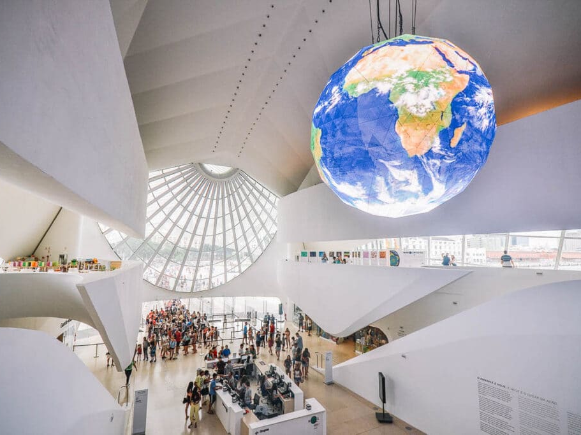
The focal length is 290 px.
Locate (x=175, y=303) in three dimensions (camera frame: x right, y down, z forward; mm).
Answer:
(-9776, 7339, 24495)

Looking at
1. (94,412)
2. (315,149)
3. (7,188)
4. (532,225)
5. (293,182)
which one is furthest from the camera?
(293,182)

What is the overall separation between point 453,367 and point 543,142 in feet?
18.5

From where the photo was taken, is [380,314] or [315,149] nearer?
[315,149]

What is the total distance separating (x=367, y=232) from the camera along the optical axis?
10.4m

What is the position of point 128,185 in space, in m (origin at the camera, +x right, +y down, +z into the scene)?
(-3.86, -0.76, 6.84)

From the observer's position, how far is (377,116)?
3256mm

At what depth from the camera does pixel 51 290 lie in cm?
783

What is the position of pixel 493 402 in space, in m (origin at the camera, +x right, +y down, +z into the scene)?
(4.57, 4.17, 6.54)

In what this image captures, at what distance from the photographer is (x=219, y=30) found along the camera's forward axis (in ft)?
25.9

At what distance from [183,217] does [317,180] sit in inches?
509

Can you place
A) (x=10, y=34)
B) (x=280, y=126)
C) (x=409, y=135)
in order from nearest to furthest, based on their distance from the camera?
1. (x=10, y=34)
2. (x=409, y=135)
3. (x=280, y=126)

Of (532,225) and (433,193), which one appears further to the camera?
(532,225)

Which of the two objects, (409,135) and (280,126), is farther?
(280,126)

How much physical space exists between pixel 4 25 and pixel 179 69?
785 cm

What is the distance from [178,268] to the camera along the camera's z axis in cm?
2291

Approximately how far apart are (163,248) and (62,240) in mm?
9380

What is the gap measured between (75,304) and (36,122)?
25.9 ft

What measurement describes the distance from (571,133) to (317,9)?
21.5ft

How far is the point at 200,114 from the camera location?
11552 mm

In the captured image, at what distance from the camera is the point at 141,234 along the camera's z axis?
11.0 m

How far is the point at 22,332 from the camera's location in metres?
3.11

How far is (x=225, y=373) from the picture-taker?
11540 mm
